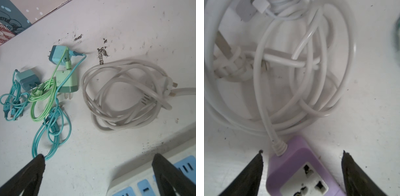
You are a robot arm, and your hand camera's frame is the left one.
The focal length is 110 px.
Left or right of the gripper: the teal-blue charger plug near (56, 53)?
Left, as far as I can tell.
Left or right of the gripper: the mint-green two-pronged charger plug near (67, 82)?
Left, as far as I can tell.
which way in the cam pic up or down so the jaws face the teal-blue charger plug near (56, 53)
Needs to go up.
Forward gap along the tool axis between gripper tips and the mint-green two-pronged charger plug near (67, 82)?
About 155 millimeters.
